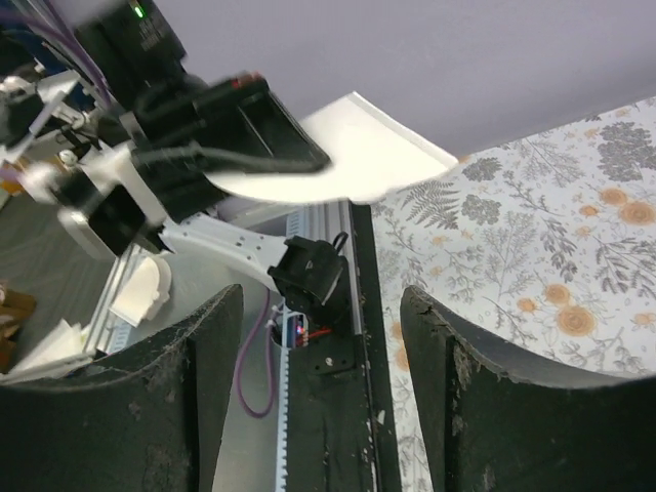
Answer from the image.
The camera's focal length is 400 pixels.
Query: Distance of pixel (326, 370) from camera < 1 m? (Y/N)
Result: Y.
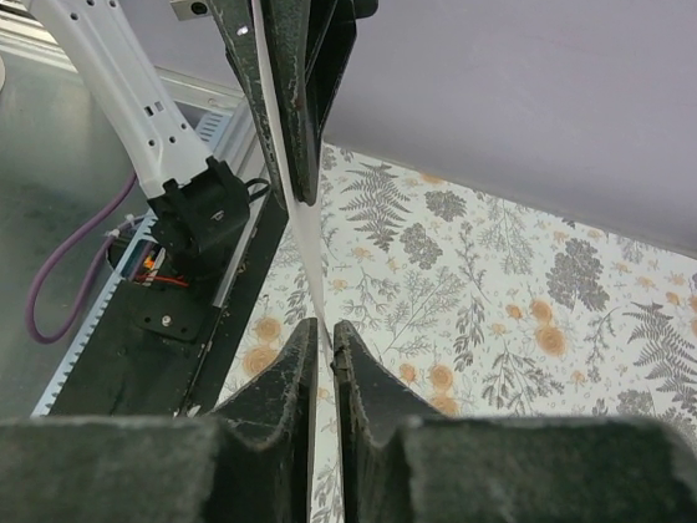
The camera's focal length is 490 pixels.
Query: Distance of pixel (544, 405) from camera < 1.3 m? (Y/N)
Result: Y.
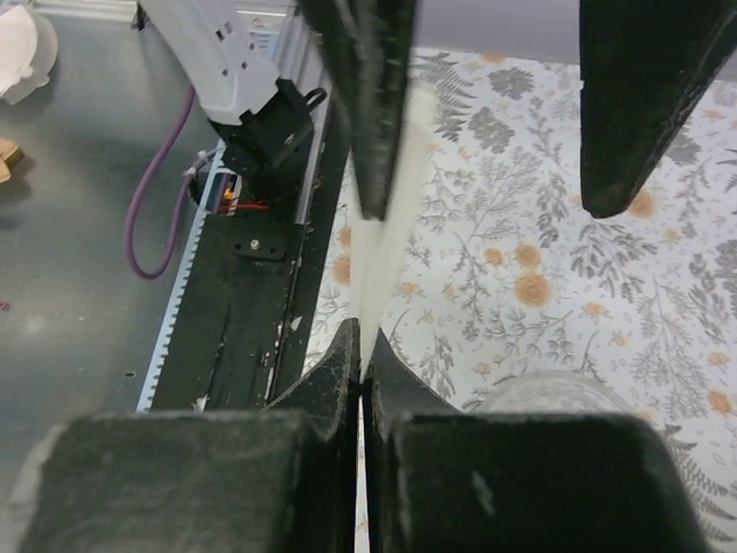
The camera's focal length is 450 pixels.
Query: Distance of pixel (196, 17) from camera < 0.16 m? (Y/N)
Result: N.
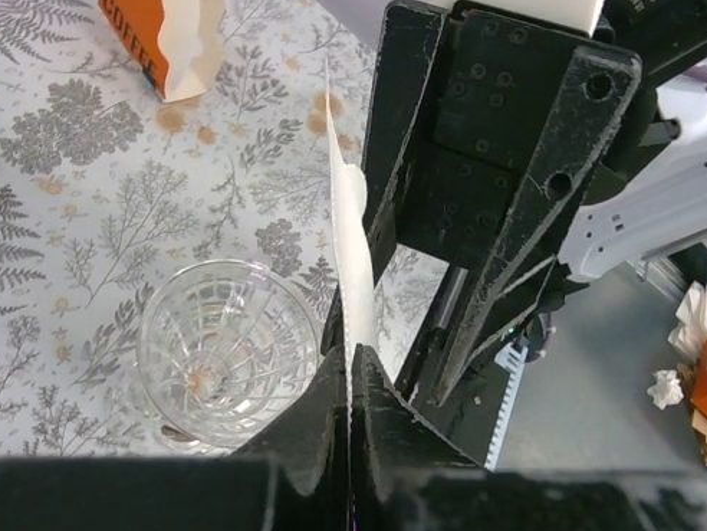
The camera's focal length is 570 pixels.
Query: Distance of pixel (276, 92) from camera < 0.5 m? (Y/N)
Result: N.
